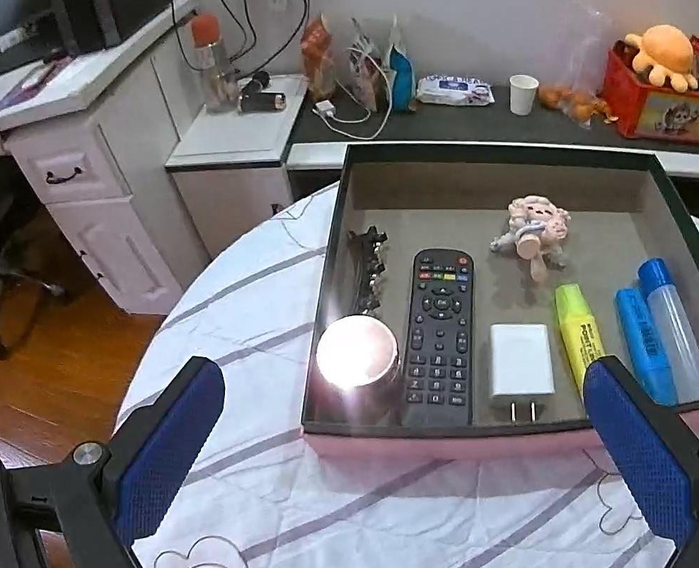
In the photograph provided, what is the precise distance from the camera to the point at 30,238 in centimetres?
146.9

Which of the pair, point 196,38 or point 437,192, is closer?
point 437,192

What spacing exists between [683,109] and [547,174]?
2.818 ft

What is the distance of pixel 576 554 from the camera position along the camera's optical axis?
0.195 metres

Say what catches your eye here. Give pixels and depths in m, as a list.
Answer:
- pink round tin (356, 356): 0.236 m
- red toy box (666, 107): 0.795 m
- white charger (521, 359): 0.252 m
- yellow highlighter (581, 334): 0.262 m
- blue marker (644, 344): 0.248 m
- low dark sideboard (481, 116): 0.972 m

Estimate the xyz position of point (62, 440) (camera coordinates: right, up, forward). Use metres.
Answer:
(-0.823, -0.464, 0.989)

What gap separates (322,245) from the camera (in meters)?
0.358

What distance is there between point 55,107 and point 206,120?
1.460 feet

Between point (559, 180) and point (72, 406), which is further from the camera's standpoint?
point (72, 406)

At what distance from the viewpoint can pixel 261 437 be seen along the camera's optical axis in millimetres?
266

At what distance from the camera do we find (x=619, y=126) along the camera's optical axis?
912 mm

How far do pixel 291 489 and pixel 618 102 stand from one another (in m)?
1.140

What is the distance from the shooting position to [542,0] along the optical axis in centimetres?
83.8

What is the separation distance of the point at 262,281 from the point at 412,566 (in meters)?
0.232

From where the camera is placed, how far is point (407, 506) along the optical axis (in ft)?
0.760

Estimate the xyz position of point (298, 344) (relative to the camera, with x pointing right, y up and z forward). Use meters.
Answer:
(-0.036, -0.043, 0.305)

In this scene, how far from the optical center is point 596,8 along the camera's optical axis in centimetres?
81.7

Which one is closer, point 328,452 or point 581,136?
point 328,452
